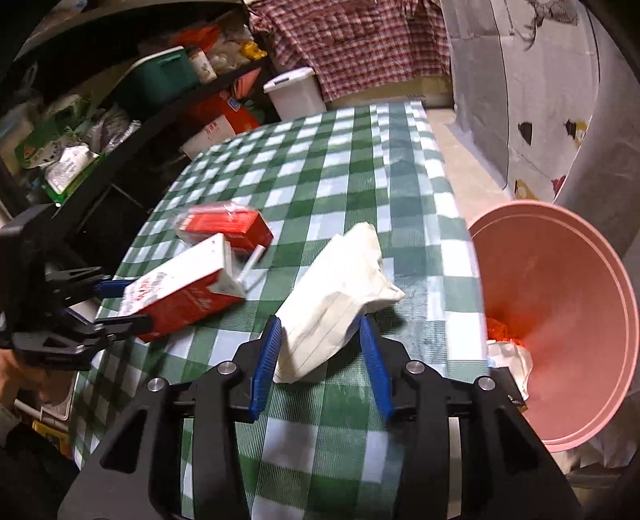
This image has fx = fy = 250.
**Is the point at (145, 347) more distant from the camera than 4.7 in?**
yep

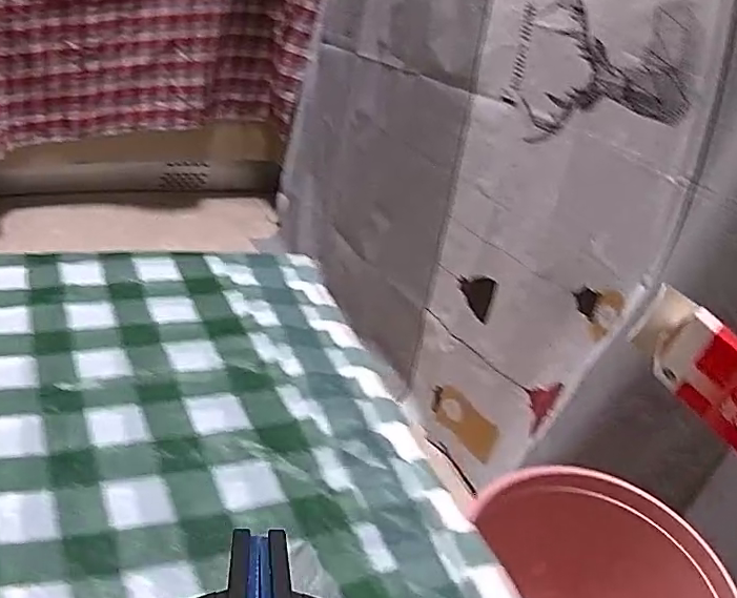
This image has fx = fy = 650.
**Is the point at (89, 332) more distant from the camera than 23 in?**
nope

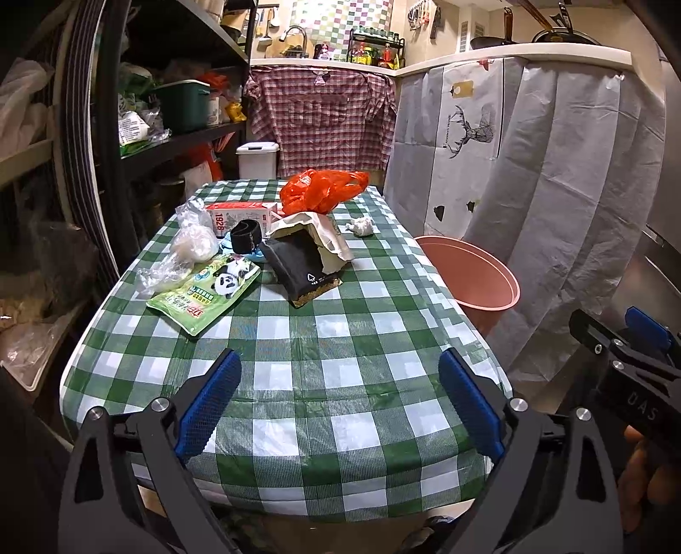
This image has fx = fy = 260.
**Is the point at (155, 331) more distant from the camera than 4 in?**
yep

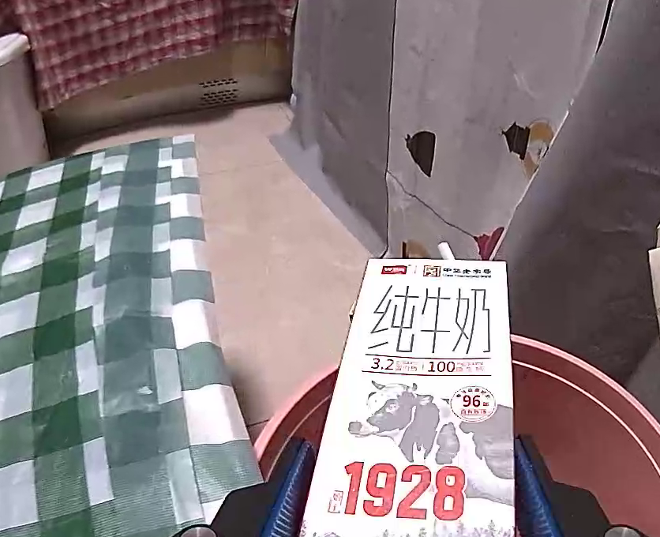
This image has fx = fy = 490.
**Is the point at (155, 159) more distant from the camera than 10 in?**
yep

